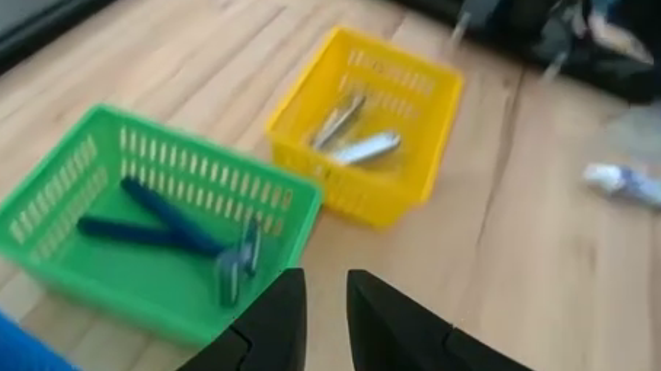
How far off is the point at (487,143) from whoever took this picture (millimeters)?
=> ~444 millimeters.
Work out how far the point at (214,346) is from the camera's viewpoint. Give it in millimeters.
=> ~67 millimeters.
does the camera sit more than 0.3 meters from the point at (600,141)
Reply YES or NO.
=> YES.
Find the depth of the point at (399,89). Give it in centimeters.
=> ~41.6 centimeters.
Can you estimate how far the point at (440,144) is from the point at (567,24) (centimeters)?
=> ~30.5 centimeters.
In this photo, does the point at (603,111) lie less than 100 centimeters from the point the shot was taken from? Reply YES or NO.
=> YES.
